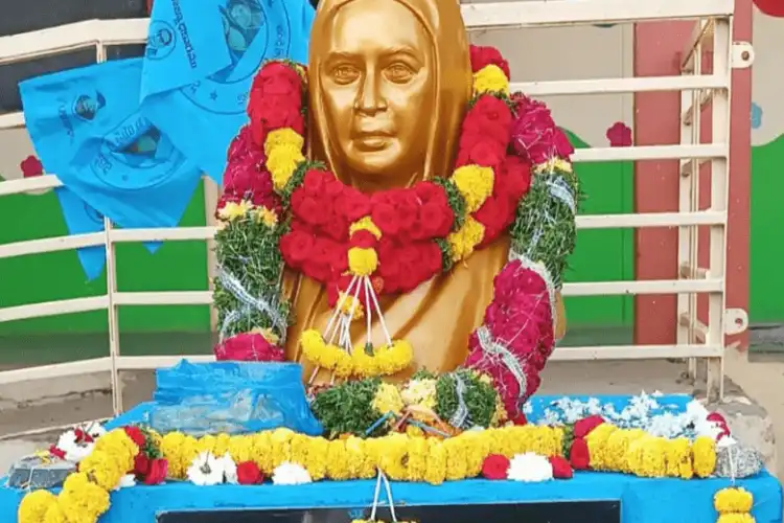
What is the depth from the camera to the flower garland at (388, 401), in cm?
340.5
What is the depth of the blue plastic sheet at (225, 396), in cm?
336.1
